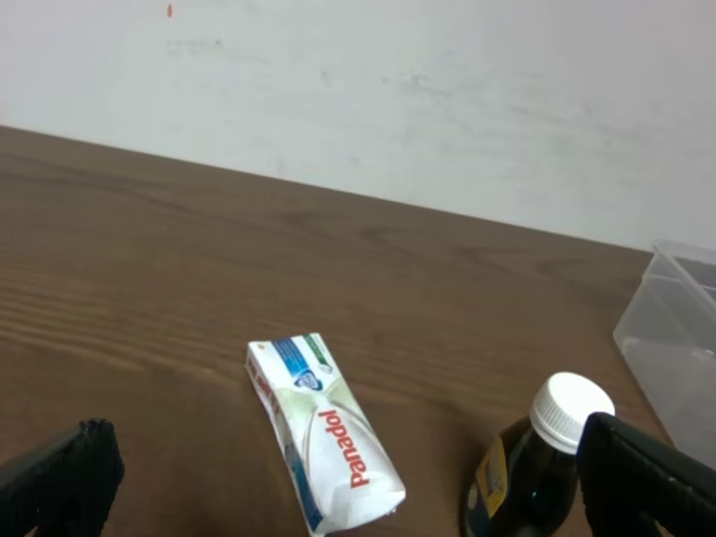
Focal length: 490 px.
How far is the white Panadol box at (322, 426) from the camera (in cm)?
28.1
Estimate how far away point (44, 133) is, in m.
0.601
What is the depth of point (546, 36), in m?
0.514
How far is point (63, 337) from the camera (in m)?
0.330
